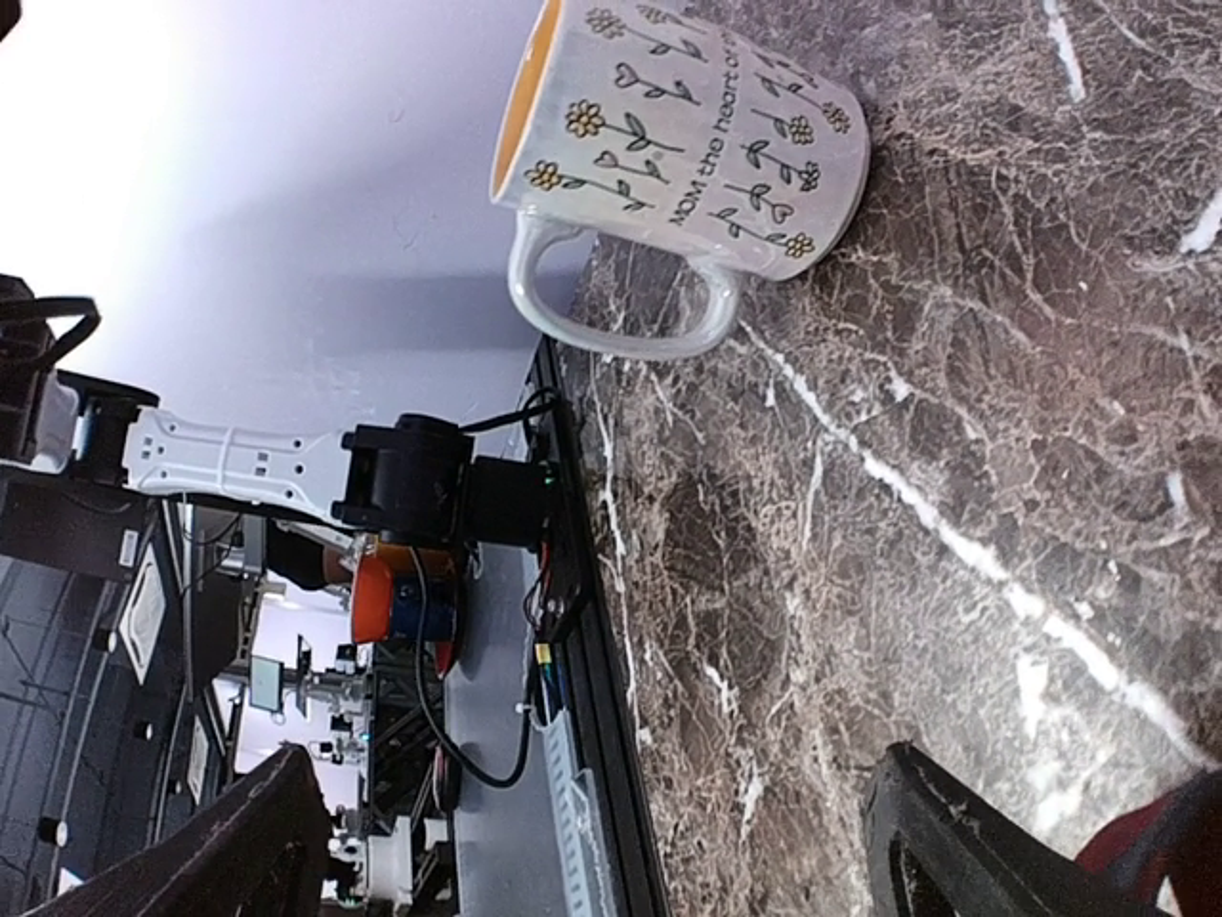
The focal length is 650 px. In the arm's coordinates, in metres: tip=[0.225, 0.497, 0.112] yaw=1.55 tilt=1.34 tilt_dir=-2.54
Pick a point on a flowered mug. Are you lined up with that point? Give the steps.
Flowered mug: at (659, 132)
Where the gripper would land, going straight down: (993, 745)
Offset right in the image ≈ 0.000 m
Offset up in the image ≈ 0.171 m
Image right, in the arm's axes = (cos(yaw), sin(yaw)) = (cos(1.55), sin(1.55)) = (0.021, 1.000)
Image up, in the arm's axes = (-sin(yaw), cos(yaw)) = (-1.000, 0.021)
Move = offset right * image right + offset up * image up = 0.000 * (0.021, 1.000) + 0.171 * (-1.000, 0.021) = (-0.171, 0.004) m
New position = tip + move = (0.225, 0.497) + (-0.171, 0.004) = (0.054, 0.501) m
Length of the move = sqrt((-0.171)^2 + 0.004^2) = 0.171 m
Lined up (within 0.02 m)? 0.171 >= 0.02, so no
